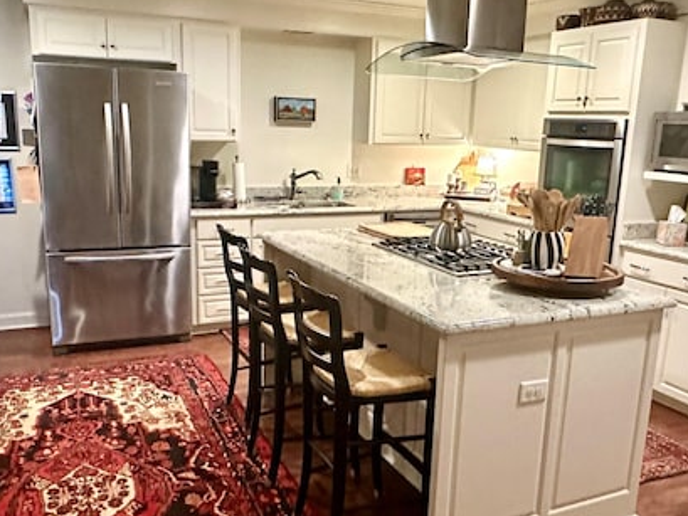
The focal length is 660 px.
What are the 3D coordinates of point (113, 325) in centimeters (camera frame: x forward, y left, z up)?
(445, 157, -46)

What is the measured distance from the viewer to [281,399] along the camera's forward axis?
273 cm

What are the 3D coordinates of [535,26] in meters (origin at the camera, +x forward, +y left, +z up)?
(5.02, -1.46, 1.76)

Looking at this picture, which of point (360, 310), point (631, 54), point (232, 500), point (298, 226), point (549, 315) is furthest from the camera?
point (298, 226)

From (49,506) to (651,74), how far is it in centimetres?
380

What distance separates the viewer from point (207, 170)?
487 cm

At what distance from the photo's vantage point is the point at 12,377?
389 cm

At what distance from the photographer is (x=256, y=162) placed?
17.6ft

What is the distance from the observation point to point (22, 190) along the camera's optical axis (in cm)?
463

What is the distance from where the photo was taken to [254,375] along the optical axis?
307 centimetres

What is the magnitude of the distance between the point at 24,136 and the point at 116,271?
1.18 m

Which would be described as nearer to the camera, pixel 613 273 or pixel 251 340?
pixel 613 273

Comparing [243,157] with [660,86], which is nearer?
[660,86]

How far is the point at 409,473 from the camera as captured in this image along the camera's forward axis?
9.30 feet

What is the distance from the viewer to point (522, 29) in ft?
9.93

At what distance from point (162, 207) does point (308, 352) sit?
235 centimetres

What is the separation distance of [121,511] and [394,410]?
121cm

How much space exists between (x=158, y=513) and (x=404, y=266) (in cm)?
139

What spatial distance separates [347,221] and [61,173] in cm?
204

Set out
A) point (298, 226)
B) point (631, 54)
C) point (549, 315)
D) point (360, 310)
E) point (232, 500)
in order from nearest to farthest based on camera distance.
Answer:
point (549, 315), point (232, 500), point (360, 310), point (631, 54), point (298, 226)

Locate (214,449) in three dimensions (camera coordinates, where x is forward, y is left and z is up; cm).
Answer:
(305, 61, -90)

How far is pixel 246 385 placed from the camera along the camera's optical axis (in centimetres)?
390

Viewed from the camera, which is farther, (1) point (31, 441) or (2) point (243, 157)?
(2) point (243, 157)
